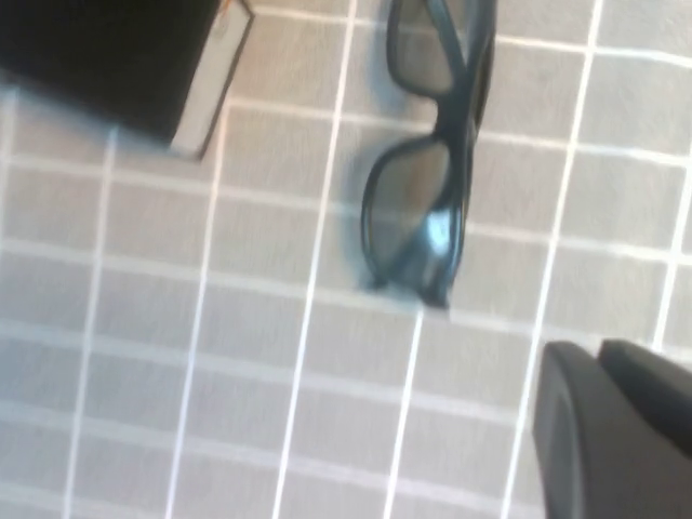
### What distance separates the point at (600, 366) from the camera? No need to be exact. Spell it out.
One hundred three millimetres

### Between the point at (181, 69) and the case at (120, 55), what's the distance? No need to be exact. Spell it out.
Twenty-six millimetres

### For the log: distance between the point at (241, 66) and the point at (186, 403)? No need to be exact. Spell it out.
One hundred fifty-six millimetres

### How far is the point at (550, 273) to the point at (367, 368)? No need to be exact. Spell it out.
Ninety millimetres

